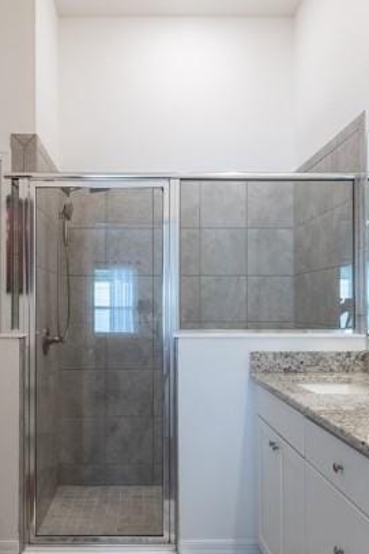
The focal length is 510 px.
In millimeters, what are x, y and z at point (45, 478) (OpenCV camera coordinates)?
(-729, 1057, 2571)

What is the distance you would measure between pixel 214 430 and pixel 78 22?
2.82m

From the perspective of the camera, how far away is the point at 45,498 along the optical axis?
8.39 feet

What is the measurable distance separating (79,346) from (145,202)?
2.77 ft

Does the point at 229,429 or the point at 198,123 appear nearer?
the point at 229,429

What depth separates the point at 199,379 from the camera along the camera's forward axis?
98.3 inches

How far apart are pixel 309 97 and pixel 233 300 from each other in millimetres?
1342

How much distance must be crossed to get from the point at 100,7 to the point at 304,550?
3.35 metres

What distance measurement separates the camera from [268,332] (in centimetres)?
253

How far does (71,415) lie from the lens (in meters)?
2.72

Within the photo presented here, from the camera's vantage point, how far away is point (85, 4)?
340cm

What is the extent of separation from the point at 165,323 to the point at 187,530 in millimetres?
1016

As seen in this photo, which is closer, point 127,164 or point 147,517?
point 147,517

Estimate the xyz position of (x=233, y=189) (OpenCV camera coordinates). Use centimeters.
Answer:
(30, -53, 324)

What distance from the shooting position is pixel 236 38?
11.9 ft

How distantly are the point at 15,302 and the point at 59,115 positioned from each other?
4.96ft

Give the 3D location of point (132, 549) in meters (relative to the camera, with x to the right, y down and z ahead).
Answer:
(-0.26, 1.34, 2.43)

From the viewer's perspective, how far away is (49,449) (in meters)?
2.62

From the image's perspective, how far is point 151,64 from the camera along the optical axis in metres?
3.54

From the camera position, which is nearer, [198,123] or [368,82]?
[368,82]

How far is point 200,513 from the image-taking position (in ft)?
7.97
